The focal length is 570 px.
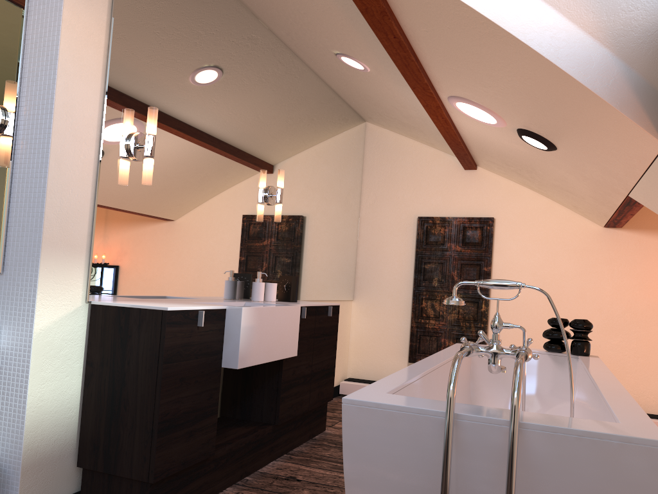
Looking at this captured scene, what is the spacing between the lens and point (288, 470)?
117 inches

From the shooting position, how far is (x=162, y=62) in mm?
2584

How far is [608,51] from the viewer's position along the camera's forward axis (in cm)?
206

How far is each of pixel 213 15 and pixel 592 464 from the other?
2.69 m

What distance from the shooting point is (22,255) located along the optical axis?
2.05 metres

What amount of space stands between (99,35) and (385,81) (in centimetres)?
180

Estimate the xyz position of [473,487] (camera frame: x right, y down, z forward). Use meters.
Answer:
(0.38, 0.58, 1.51)

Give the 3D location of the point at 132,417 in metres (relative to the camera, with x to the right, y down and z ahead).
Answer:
(-0.74, 0.55, 2.15)

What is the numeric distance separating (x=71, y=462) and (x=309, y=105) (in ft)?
9.30

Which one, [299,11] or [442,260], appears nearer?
[299,11]

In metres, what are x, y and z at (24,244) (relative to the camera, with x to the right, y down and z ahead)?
(-1.09, -0.09, 2.05)

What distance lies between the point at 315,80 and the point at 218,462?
2.82 metres

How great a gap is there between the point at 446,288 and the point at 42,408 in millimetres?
3495

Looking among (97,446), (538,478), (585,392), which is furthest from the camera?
(585,392)

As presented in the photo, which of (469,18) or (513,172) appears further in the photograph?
(513,172)

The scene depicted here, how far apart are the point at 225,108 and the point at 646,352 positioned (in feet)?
11.8

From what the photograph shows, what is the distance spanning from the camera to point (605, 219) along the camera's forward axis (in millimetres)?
4126

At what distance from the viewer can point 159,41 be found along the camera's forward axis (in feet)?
8.40

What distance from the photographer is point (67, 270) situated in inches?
84.1

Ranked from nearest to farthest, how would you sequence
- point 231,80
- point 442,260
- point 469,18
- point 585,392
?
point 469,18 → point 585,392 → point 231,80 → point 442,260

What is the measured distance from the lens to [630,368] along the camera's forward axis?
4.40 metres

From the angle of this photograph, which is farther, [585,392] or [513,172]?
[513,172]

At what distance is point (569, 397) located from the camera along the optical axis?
3186 mm
